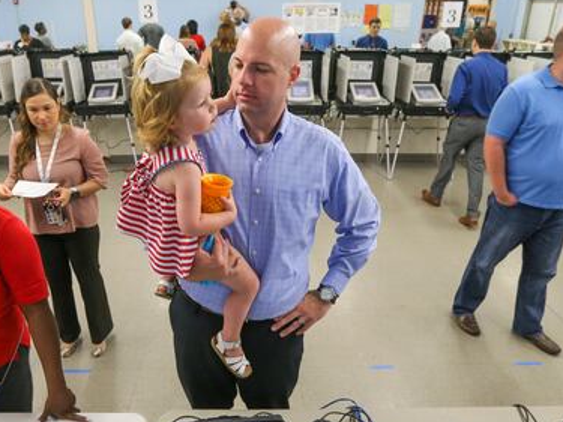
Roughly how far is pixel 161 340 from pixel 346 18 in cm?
959

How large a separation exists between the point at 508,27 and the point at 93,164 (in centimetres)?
1194

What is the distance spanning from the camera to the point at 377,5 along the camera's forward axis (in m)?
10.5

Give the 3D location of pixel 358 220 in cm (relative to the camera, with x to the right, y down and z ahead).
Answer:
(21, 3, 136)

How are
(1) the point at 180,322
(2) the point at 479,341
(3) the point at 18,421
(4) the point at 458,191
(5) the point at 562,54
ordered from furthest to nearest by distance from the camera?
(4) the point at 458,191 → (2) the point at 479,341 → (5) the point at 562,54 → (1) the point at 180,322 → (3) the point at 18,421

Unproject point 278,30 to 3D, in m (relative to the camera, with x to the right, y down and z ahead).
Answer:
(-0.01, -0.41, 1.08)

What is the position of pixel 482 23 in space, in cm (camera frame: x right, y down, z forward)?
(459, -431, 1120)

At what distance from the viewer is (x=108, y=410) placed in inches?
83.9

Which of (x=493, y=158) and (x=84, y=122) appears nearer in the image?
(x=493, y=158)

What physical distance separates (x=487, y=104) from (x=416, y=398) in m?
2.85

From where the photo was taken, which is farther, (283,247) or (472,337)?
(472,337)

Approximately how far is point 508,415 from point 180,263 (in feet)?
3.07

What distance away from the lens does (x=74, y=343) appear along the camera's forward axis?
97.5 inches

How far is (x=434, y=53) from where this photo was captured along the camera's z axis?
5622mm

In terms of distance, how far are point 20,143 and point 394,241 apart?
9.55 feet

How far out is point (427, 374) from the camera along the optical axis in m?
2.45

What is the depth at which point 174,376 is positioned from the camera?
2.34m

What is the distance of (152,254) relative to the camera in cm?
122

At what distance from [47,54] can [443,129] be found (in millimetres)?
4920

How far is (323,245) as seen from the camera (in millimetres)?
3883

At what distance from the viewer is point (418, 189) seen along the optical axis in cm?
526

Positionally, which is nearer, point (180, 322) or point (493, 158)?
point (180, 322)

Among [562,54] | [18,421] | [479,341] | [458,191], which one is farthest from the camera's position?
[458,191]
